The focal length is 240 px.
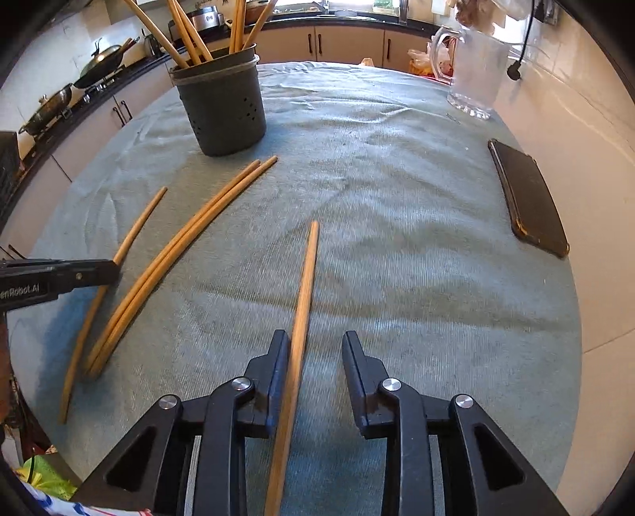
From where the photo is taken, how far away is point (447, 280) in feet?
0.46

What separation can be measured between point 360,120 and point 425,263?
18.7cm

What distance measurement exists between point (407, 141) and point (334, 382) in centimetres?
23.2

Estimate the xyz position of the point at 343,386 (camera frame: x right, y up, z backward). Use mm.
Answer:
(15, -58, -116)

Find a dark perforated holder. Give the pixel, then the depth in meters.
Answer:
(220,107), 0.163 meters

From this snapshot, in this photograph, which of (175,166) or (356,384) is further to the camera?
(175,166)

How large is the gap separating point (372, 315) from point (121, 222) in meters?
0.24

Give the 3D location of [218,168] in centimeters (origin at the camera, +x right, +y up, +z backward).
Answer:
(-8.9, 9.9, -20.1)

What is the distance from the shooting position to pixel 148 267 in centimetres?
15.6

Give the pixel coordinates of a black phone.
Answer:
(528, 199)

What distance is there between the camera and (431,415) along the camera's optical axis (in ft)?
0.21

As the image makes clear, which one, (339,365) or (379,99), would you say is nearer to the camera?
(339,365)

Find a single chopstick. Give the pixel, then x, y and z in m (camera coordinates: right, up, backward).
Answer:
[308,270], at (-0.003, 0.002, -0.145)

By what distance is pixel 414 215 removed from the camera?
0.17m

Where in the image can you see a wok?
(103, 66)

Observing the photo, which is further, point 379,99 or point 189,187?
point 379,99

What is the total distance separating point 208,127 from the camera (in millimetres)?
178

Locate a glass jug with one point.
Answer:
(474, 76)

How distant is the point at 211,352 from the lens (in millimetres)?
127

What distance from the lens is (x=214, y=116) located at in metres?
0.17

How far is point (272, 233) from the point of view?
162 mm

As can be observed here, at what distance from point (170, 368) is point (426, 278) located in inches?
6.66
